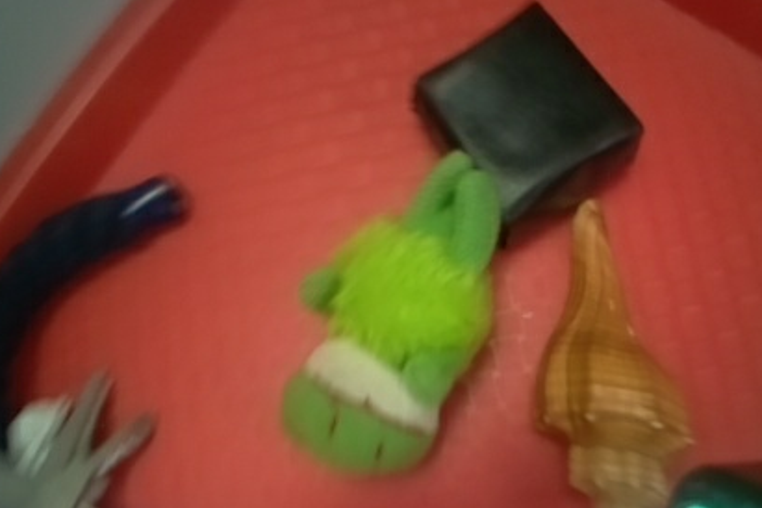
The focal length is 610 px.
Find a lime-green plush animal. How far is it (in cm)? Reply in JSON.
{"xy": [405, 295], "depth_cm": 13.5}
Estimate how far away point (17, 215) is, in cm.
16.4
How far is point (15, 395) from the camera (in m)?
0.167
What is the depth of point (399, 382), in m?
0.133
